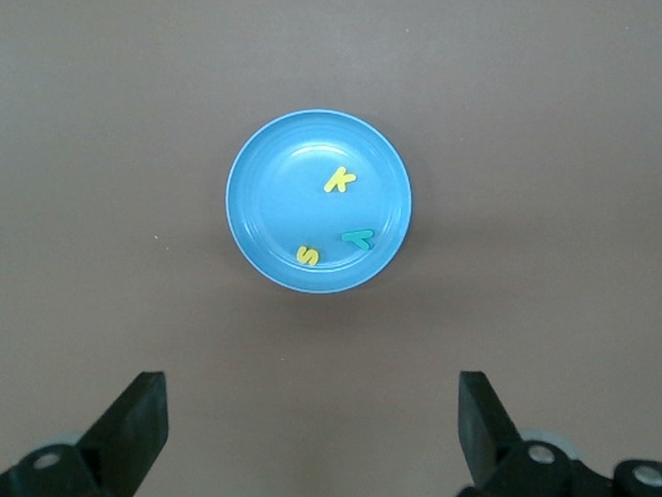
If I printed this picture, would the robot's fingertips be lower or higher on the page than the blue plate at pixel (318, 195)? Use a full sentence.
In the picture, the robot's fingertips appear lower than the blue plate at pixel (318, 195).
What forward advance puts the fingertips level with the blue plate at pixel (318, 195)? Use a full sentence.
Along the tool axis, the blue plate at pixel (318, 195) sits beyond the tool tip by 15.1 inches.
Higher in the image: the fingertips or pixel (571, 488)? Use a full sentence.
In the image, the fingertips appear higher than pixel (571, 488).
